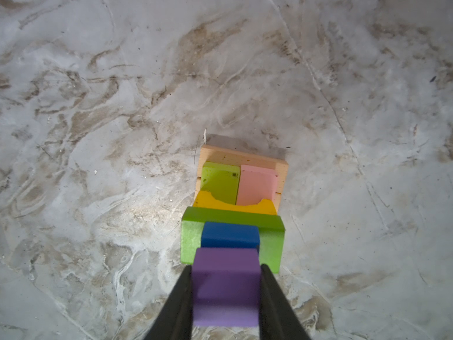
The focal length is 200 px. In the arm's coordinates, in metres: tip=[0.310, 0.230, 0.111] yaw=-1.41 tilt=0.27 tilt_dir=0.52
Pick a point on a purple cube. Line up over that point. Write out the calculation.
Purple cube: at (225, 268)
Spot straight below the gripper: (224, 275)
Gap right in the picture: about 0.002 m
Gap up in the picture: about 0.011 m
Picture right, in the arm's axes = (cos(yaw), sin(yaw)) = (cos(-1.41), sin(-1.41)) = (0.160, -0.987)
Picture up, in the arm's axes = (-sin(yaw), cos(yaw)) = (0.987, 0.160)
Move = gap right * picture right + gap up * picture up = 0.002 * (0.160, -0.987) + 0.011 * (0.987, 0.160) = (0.011, 0.000) m
Target = tip + move = (0.310, 0.230) + (0.011, 0.000) = (0.321, 0.230) m
Length of the move = sqrt(0.011^2 + 0.000^2) = 0.011 m
Lined up to begin with (within 0.02 m)? 0.011 < 0.02, so yes
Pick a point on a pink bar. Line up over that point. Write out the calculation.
Pink bar: at (258, 180)
Spot straight below the gripper: (224, 275)
Gap right in the picture: about 0.020 m
Gap up in the picture: about 0.025 m
Picture right, in the arm's axes = (cos(yaw), sin(yaw)) = (cos(-1.41), sin(-1.41)) = (0.160, -0.987)
Picture up, in the arm's axes = (-sin(yaw), cos(yaw)) = (0.987, 0.160)
Move = gap right * picture right + gap up * picture up = 0.020 * (0.160, -0.987) + 0.025 * (0.987, 0.160) = (0.028, -0.016) m
Target = tip + move = (0.310, 0.230) + (0.028, -0.016) = (0.338, 0.214) m
Length of the move = sqrt(0.028^2 + (-0.016)^2) = 0.032 m
Lined up to begin with (within 0.02 m)? 0.032 >= 0.02, so no
